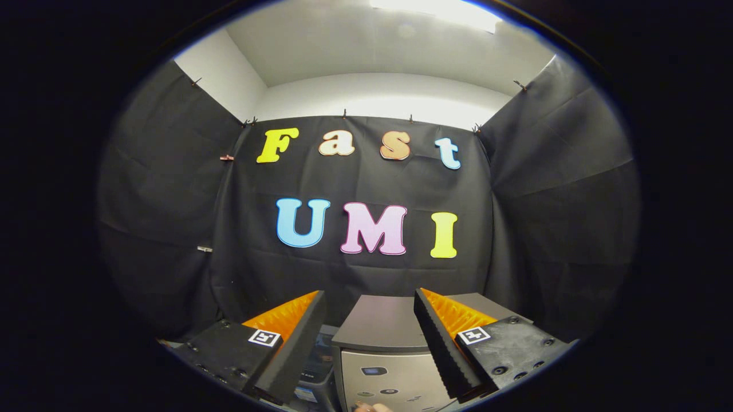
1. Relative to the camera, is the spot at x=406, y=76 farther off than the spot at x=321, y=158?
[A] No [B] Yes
B
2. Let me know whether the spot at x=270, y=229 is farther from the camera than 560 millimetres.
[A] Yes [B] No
A
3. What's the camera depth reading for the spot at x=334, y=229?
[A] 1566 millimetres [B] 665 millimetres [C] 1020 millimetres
C
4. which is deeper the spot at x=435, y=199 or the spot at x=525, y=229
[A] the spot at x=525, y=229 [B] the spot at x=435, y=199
B
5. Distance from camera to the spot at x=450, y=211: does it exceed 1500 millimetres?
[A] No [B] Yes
A
